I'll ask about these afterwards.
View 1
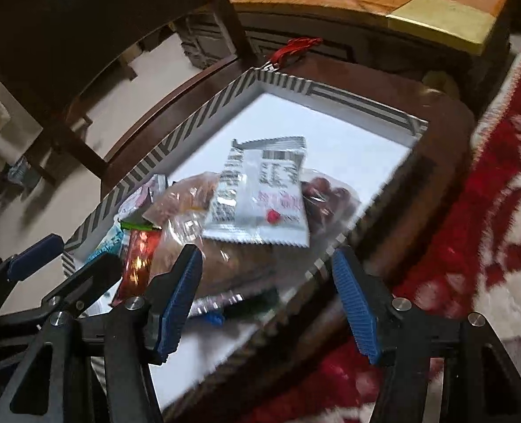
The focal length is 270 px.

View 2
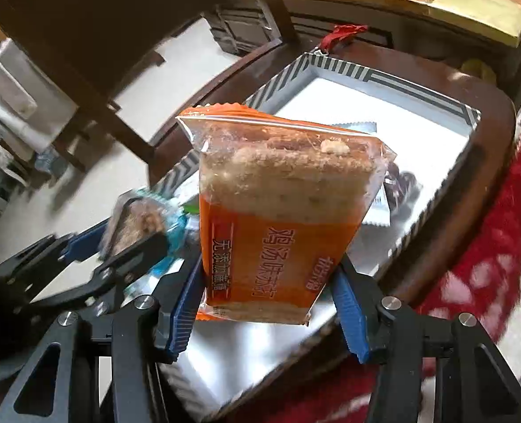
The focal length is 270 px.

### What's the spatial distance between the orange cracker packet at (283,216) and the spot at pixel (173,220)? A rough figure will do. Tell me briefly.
~103 millimetres

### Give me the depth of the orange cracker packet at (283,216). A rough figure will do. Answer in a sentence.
It's about 85 millimetres away.

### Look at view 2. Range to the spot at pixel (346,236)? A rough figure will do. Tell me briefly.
Approximately 89 millimetres.

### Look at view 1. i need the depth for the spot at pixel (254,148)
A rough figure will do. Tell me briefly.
Somewhere near 182 millimetres.

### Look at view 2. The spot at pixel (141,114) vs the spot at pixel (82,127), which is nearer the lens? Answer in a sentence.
The nearer one is the spot at pixel (141,114).

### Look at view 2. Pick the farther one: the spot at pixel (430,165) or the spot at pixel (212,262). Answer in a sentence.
The farther one is the spot at pixel (430,165).

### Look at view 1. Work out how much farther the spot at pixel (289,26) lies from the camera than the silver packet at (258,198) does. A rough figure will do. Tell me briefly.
by 393 millimetres

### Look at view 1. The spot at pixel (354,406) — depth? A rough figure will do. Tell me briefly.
About 145 millimetres from the camera.

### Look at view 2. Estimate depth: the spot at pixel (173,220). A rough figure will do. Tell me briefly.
About 167 millimetres.

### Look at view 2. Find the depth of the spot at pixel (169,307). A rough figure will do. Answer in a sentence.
Its depth is about 79 millimetres.

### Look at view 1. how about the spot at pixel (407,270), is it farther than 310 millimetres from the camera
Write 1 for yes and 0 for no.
0

